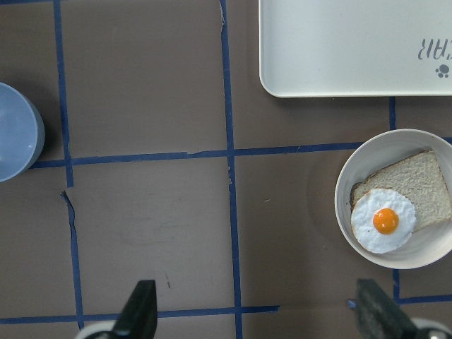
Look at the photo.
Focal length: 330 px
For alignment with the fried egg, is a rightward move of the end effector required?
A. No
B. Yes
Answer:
B
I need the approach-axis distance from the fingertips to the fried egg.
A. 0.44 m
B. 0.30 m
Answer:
B
